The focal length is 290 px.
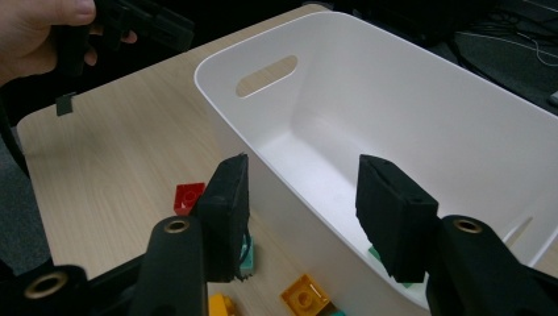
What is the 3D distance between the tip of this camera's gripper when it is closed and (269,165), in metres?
0.067

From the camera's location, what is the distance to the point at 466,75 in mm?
232

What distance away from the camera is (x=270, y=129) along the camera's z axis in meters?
0.367

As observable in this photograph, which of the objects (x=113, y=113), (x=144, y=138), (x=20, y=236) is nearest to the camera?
(x=144, y=138)

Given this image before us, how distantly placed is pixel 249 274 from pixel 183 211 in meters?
0.095

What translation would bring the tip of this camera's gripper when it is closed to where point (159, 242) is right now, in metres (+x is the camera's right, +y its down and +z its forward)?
(-0.034, 0.012, -0.051)

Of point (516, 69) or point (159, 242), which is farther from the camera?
point (516, 69)

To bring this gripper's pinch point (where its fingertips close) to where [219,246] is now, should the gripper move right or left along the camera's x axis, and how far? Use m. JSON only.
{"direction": "left", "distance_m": 0.024}

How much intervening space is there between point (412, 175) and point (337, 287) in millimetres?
178

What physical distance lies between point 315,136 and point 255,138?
80mm

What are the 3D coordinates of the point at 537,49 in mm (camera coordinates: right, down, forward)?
(1450, -605, 1592)

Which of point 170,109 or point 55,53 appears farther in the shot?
point 170,109

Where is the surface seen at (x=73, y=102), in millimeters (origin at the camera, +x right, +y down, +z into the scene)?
(-320, -86, 443)

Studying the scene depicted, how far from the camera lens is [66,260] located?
0.292 m

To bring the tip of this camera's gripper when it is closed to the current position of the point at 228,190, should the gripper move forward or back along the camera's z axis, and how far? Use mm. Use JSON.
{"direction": "back", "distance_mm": 36}

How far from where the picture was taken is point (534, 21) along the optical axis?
174.4cm

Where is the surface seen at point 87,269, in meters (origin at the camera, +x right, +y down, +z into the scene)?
(-0.192, 0.113, 0.286)

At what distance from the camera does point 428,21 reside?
4.970 feet

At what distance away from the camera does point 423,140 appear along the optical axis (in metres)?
0.294

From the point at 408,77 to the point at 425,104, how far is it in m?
0.031

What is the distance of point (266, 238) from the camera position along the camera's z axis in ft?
0.988

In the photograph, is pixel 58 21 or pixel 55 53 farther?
pixel 55 53

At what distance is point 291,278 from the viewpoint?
10.87 inches

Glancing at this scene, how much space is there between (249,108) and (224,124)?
115mm

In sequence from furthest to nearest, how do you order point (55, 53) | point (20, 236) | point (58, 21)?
point (20, 236) → point (55, 53) → point (58, 21)

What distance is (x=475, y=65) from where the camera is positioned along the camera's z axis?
152.5 centimetres

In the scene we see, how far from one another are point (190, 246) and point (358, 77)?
0.302m
